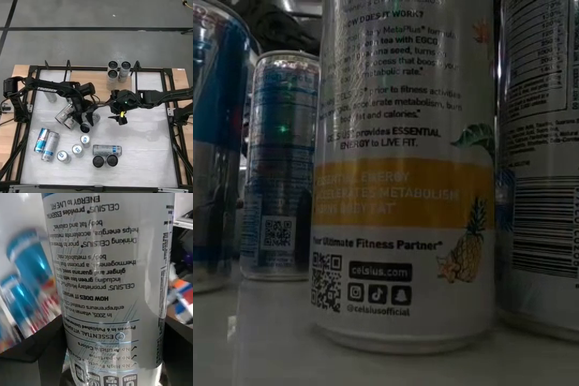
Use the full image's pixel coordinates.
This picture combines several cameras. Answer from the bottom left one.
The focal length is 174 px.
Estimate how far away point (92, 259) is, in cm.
6.1
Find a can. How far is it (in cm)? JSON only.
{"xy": [105, 262], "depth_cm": 6.1}
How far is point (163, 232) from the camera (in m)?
0.064
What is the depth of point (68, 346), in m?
0.085
